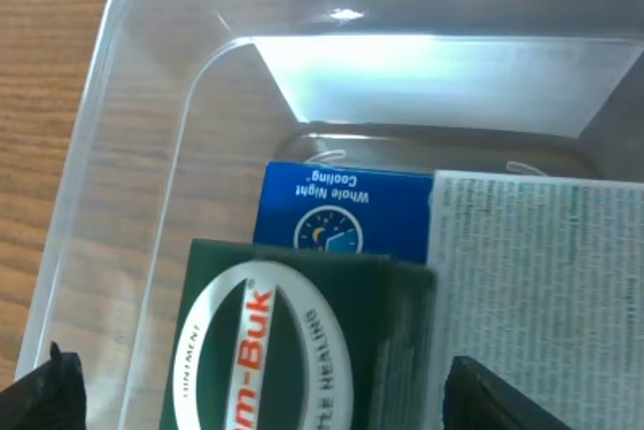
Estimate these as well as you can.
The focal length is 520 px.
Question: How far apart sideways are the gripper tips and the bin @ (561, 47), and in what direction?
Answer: 7.0 centimetres right

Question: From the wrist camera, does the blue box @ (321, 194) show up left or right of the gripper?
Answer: right

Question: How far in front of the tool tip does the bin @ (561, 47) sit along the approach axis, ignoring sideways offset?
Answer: 5.6 centimetres

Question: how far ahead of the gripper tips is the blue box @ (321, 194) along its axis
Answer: 7.4 centimetres

